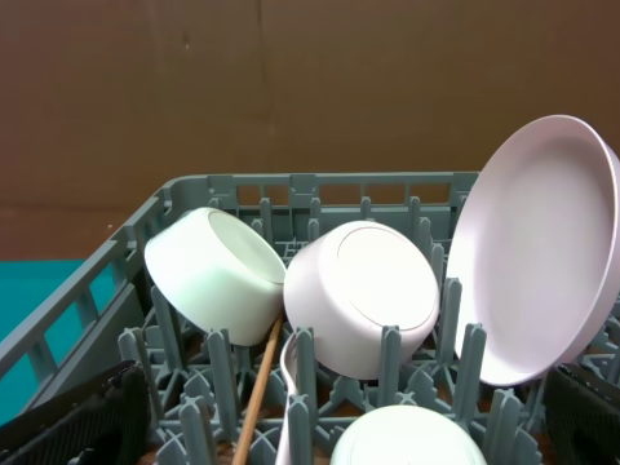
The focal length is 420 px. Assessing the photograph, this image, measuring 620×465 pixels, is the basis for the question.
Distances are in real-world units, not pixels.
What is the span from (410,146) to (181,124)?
12.76 inches

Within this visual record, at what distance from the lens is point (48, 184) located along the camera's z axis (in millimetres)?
685

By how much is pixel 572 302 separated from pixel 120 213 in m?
0.631

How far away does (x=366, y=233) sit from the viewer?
307 millimetres

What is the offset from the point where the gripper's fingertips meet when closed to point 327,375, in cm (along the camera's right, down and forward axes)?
(0.5, 6.8, 20.6)

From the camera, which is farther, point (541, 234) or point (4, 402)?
point (4, 402)

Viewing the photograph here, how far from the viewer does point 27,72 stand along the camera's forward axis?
60.9cm

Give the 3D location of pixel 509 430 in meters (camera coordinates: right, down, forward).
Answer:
(0.100, 0.100, 0.201)

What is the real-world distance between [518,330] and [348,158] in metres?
0.376

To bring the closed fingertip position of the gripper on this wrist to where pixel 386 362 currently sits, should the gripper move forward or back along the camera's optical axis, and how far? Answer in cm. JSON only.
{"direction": "forward", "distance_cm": 16.6}

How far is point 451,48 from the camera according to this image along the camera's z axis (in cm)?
51.4

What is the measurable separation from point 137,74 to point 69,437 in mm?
603

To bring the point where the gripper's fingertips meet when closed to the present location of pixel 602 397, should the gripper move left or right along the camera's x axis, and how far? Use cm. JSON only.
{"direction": "right", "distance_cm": 4.5}

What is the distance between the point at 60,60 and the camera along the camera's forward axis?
59.4 cm

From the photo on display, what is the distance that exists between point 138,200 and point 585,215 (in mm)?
615

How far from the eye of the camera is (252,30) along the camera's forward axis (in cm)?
53.9

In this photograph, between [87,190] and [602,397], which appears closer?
[602,397]

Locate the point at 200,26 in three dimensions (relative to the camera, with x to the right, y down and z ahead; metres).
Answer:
(-0.138, -0.264, 0.547)

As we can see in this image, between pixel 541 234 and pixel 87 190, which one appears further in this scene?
pixel 87 190

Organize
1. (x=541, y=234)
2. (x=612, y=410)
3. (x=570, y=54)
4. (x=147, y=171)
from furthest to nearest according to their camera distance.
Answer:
1. (x=147, y=171)
2. (x=570, y=54)
3. (x=541, y=234)
4. (x=612, y=410)

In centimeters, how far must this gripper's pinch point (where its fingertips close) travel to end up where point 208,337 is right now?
17.4

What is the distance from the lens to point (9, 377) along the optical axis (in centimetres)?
35.4

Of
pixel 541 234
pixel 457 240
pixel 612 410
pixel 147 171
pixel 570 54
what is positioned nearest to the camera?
pixel 612 410

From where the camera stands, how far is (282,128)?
1.935ft

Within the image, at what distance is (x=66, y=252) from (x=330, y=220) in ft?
1.124

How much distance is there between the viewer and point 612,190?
0.661 feet

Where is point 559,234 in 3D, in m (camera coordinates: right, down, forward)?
(0.163, 0.001, 0.258)
